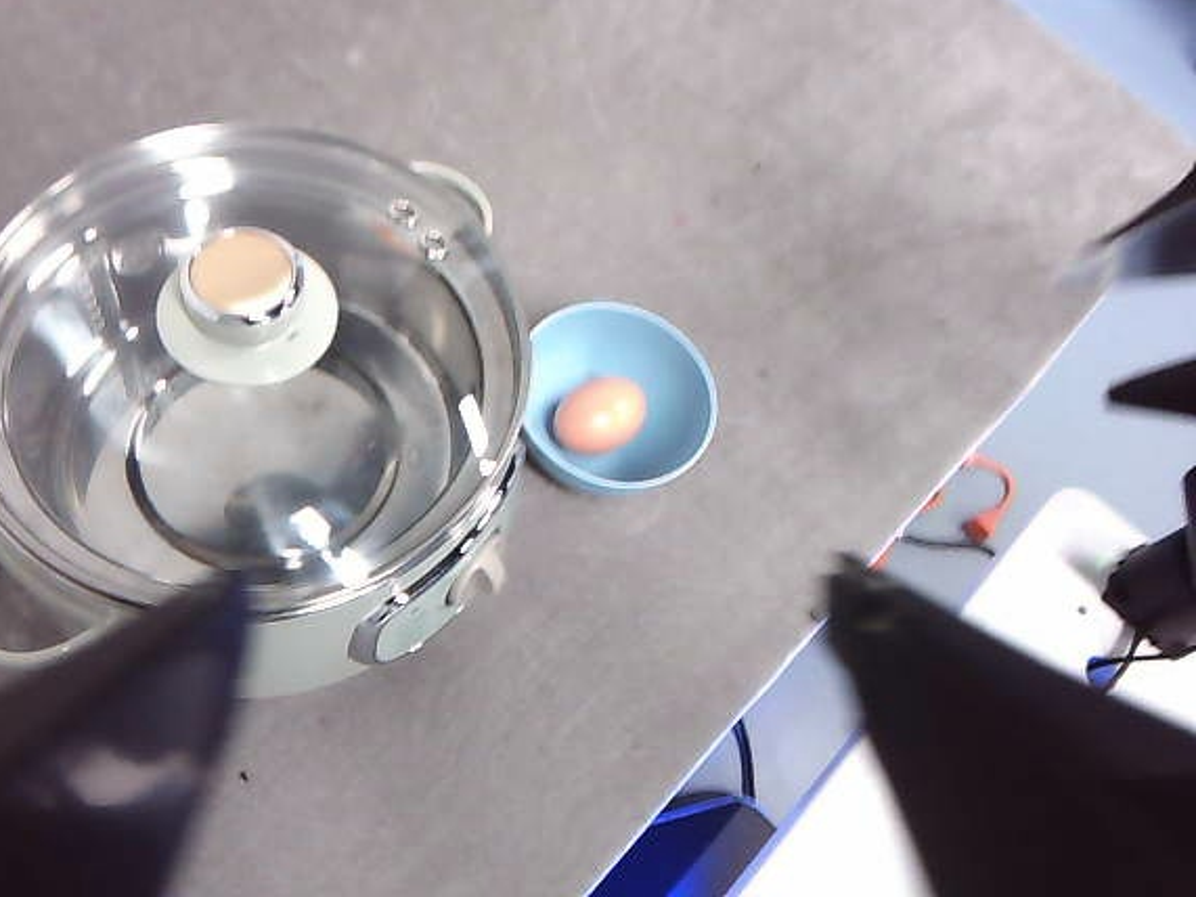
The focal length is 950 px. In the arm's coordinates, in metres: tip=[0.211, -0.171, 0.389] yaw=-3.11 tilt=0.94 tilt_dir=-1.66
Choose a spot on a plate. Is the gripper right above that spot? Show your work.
Plate: pixel (662, 363)
Spot straight below the gripper: (417, 883)
Error right in the picture ≈ 0.126 m
Error up in the picture ≈ 0.270 m
Picture right, in the arm's axes = (cos(yaw), sin(yaw)) = (cos(-3.11), sin(-3.11)) = (-1.000, -0.032)
Picture up, in the arm's axes = (-sin(yaw), cos(yaw)) = (0.032, -1.000)
Move = error right · picture right + error up · picture up = 0.126 · (-1.000, -0.032) + 0.270 · (0.032, -1.000) = (-0.117, -0.274) m
New position = tip + move = (0.211, -0.171) + (-0.117, -0.274) = (0.094, -0.445) m
Length of the move = √((-0.117)² + (-0.274)²) = 0.298 m
Lined up (within 0.02 m)? 0.298 ≥ 0.02, so no
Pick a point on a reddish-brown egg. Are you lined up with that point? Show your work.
Reddish-brown egg: pixel (600, 413)
Spot straight below the gripper: (417, 883)
Error right in the picture ≈ 0.086 m
Error up in the picture ≈ 0.232 m
Picture right, in the arm's axes = (cos(yaw), sin(yaw)) = (cos(-3.11), sin(-3.11)) = (-1.000, -0.032)
Picture up, in the arm's axes = (-sin(yaw), cos(yaw)) = (0.032, -1.000)
Move = error right · picture right + error up · picture up = 0.086 · (-1.000, -0.032) + 0.232 · (0.032, -1.000) = (-0.079, -0.235) m
New position = tip + move = (0.211, -0.171) + (-0.079, -0.235) = (0.132, -0.406) m
Length of the move = √((-0.079)² + (-0.235)²) = 0.248 m
Lined up (within 0.02 m)? 0.248 ≥ 0.02, so no
